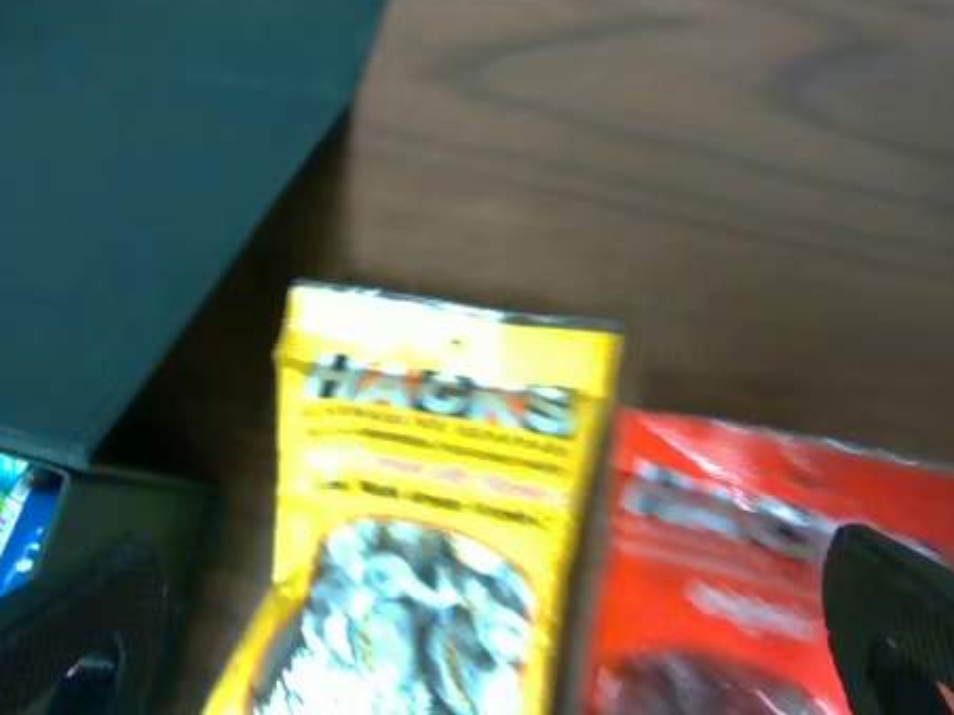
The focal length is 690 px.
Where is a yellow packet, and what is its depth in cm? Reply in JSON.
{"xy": [444, 397], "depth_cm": 22.4}
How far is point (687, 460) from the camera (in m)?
0.216
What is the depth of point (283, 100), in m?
0.284
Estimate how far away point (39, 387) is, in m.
0.188
